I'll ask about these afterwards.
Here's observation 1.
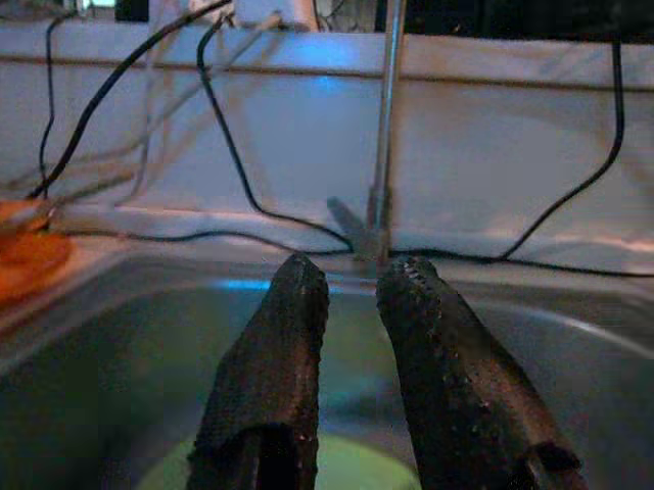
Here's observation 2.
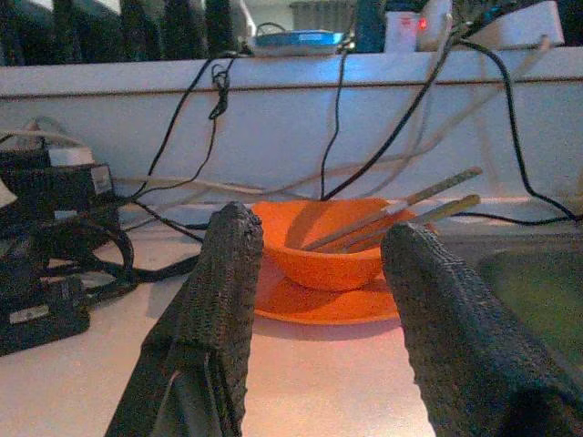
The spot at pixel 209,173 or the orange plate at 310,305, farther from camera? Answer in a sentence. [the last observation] Of the two, the spot at pixel 209,173 and the orange plate at 310,305, the farther is the spot at pixel 209,173.
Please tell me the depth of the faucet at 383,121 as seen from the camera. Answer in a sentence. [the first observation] From the lens, the faucet at 383,121 is about 36.2 cm away.
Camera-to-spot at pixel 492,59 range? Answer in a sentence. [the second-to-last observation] The distance from the camera to the spot at pixel 492,59 is 37.1 cm.
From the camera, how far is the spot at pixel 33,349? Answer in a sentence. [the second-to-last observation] The camera sees the spot at pixel 33,349 at a depth of 26.4 cm.
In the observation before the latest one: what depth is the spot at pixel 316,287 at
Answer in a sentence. The camera sees the spot at pixel 316,287 at a depth of 8.9 cm.
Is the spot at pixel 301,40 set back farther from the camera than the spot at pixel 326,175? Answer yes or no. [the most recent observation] no
